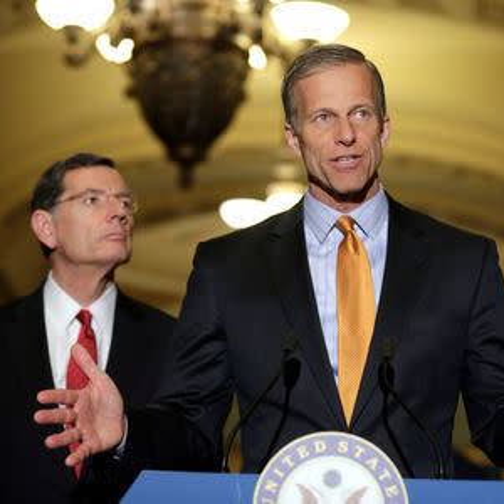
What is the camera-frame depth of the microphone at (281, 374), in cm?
247.9
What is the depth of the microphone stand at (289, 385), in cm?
270.1
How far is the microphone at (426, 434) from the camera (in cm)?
249.2
